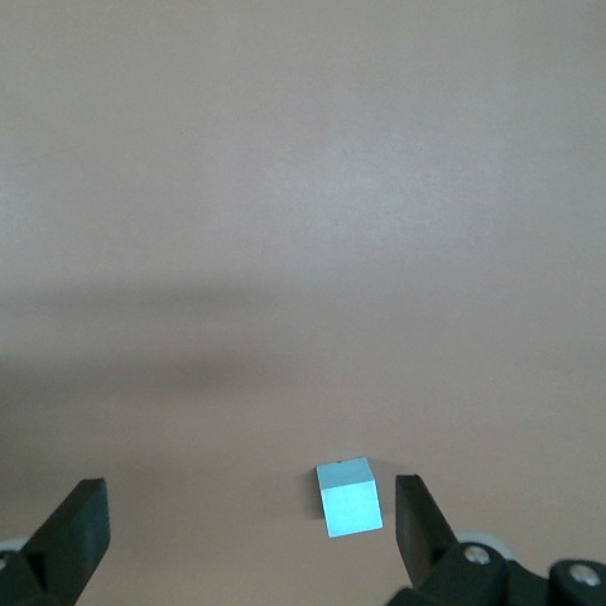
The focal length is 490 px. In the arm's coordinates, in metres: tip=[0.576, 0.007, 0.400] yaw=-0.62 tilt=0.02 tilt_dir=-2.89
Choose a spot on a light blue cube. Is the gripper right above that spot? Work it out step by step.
Light blue cube: pixel (349, 489)
Where the gripper would land: (277, 311)
Gap right in the image ≈ 0.079 m
Gap up in the image ≈ -0.193 m
Image right, in the arm's axes = (cos(yaw), sin(yaw)) = (cos(-0.62), sin(-0.62)) = (0.814, -0.581)
Image up, in the arm's axes = (-sin(yaw), cos(yaw)) = (0.581, 0.814)
Move = gap right * image right + gap up * image up = 0.079 * (0.814, -0.581) + (-0.193) * (0.581, 0.814) = (-0.048, -0.203) m
Goal = tip + move = (0.576, 0.007) + (-0.048, -0.203) = (0.528, -0.196) m
Distance to move = sqrt((-0.048)^2 + (-0.203)^2) = 0.209 m
Lined up (within 0.02 m)? 0.209 >= 0.02, so no
